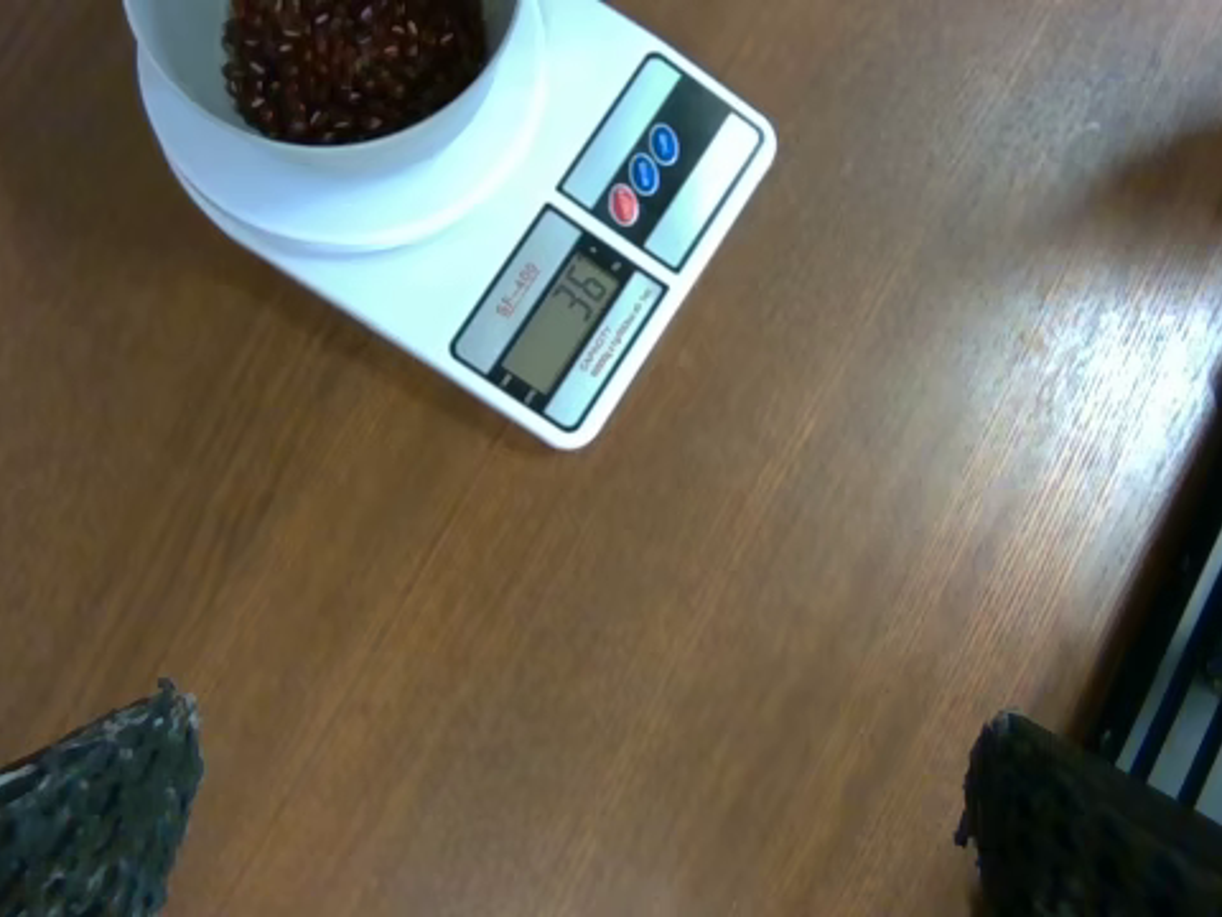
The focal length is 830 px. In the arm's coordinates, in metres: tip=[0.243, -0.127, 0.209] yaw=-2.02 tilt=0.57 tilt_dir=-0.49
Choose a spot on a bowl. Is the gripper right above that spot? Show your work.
Bowl: pixel (388, 151)
Spot straight below the gripper: (577, 616)
Offset right in the picture ≈ -0.060 m
Offset up in the picture ≈ 0.145 m
Picture right, in the arm's axes = (cos(yaw), sin(yaw)) = (cos(-2.02), sin(-2.02)) = (-0.434, -0.901)
Picture up, in the arm's axes = (-sin(yaw), cos(yaw)) = (0.901, -0.434)
Move = offset right × picture right + offset up × picture up = -0.060 × (-0.434, -0.901) + 0.145 × (0.901, -0.434) = (0.157, -0.009) m
Goal = tip + move = (0.243, -0.127) + (0.157, -0.009) = (0.400, -0.136) m
Length of the move = √(0.157² + (-0.009)²) = 0.157 m
Lined up (within 0.02 m)? 0.157 ≥ 0.02, so no
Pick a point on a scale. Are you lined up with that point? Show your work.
Scale: pixel (512, 253)
Spot straight below the gripper: (577, 616)
Offset right in the picture ≈ -0.025 m
Offset up in the picture ≈ 0.133 m
Picture right, in the arm's axes = (cos(yaw), sin(yaw)) = (cos(-2.02), sin(-2.02)) = (-0.434, -0.901)
Picture up, in the arm's axes = (-sin(yaw), cos(yaw)) = (0.901, -0.434)
Move = offset right × picture right + offset up × picture up = -0.025 × (-0.434, -0.901) + 0.133 × (0.901, -0.434) = (0.131, -0.035) m
Goal = tip + move = (0.243, -0.127) + (0.131, -0.035) = (0.374, -0.162) m
Length of the move = √(0.131² + (-0.035)²) = 0.136 m
Lined up (within 0.02 m)? 0.136 ≥ 0.02, so no
